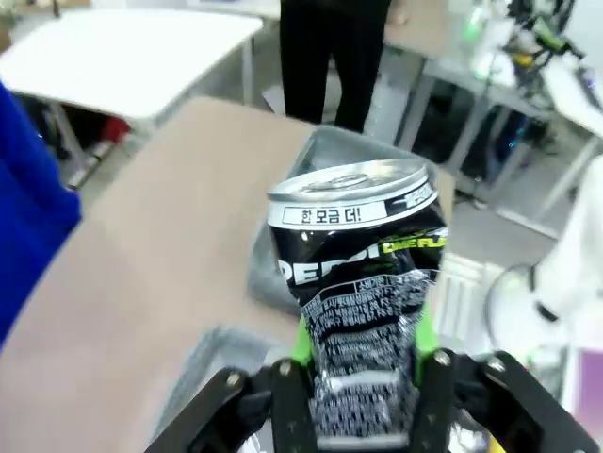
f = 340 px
Input: Is the separation between the spot at x=383, y=262 and the camera under 0.042 m?
Output: No.
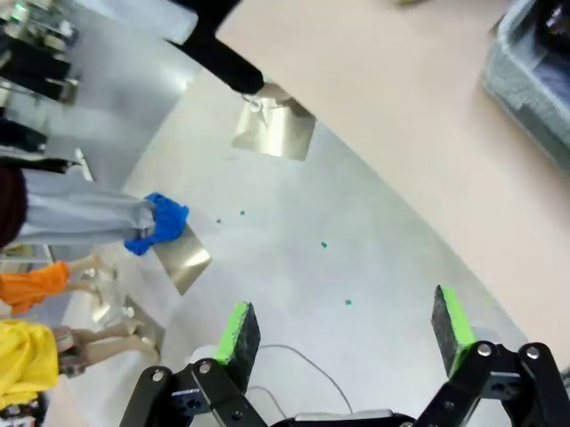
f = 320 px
Input: Is the separation between the spot at x=306, y=27 and the camera under 0.66 m?
Output: Yes.
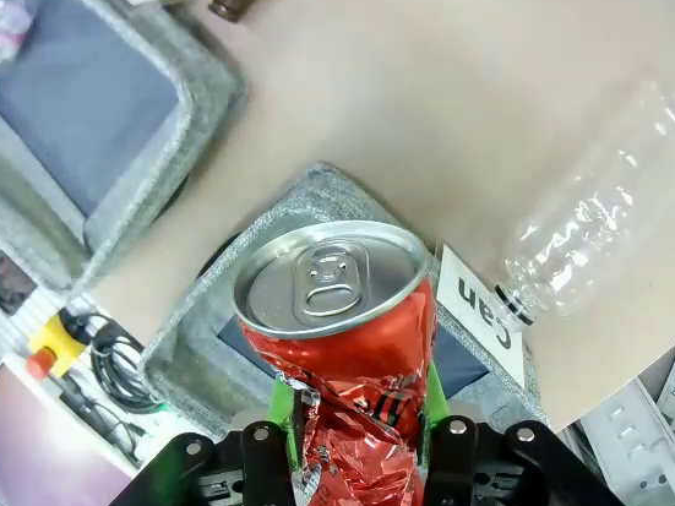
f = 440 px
Input: Is the separation between the spot at x=659, y=59 and the camera under 0.1 m?
Output: No.
